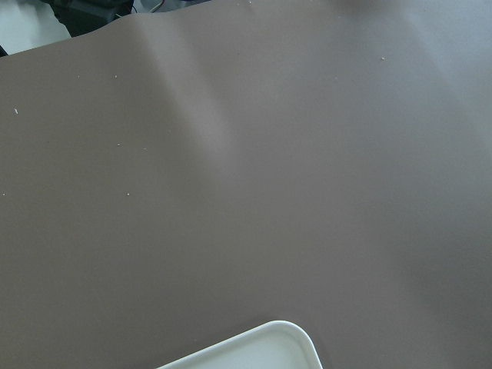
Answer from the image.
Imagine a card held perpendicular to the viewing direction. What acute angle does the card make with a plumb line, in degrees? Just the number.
72
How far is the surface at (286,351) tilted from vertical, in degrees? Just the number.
88
